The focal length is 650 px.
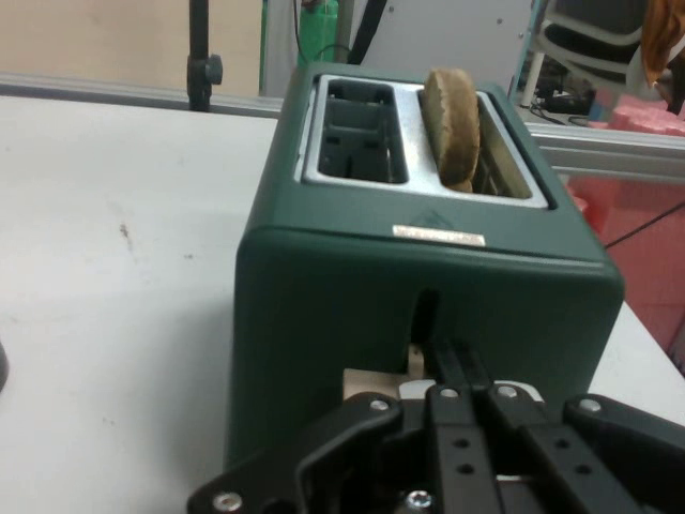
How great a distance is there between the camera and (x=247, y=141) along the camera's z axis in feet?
2.03

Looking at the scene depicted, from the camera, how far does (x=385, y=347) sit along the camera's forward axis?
0.19 meters

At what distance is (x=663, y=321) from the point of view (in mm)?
1152

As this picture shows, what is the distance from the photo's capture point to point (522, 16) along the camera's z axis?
1012mm

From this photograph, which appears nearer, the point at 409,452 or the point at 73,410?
the point at 409,452

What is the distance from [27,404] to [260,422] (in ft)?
0.52

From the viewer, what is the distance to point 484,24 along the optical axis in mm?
1011

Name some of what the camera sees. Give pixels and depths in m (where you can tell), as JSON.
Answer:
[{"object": "bread", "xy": [450, 124]}, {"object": "beige lever", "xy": [376, 384]}, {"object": "toaster", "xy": [354, 311], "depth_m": 0.186}]

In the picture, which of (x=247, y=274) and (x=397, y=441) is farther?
(x=247, y=274)

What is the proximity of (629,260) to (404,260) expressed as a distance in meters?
1.00

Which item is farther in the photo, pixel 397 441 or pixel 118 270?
pixel 118 270

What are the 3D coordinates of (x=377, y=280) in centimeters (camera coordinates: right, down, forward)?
(1.0, 0.7, 18.1)

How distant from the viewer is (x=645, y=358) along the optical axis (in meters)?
0.38

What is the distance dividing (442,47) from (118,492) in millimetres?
902

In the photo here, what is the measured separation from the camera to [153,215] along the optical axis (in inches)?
18.87

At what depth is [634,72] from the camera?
4.711 feet

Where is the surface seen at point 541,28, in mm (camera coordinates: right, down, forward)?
(509, -587, 1681)

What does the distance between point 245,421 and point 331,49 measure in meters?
0.88
